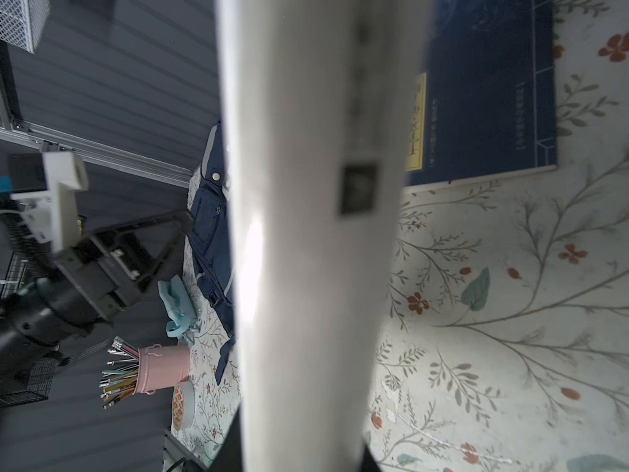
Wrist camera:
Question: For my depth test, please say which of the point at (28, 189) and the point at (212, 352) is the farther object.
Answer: point at (212, 352)

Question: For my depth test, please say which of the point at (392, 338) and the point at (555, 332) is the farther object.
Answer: point at (392, 338)

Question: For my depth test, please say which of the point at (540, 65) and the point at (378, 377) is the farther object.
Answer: point at (378, 377)

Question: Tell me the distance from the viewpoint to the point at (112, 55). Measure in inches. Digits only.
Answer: 19.9

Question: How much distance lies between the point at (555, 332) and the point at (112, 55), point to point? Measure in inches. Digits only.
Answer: 30.2

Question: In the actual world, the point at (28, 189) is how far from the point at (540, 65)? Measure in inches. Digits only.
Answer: 16.3

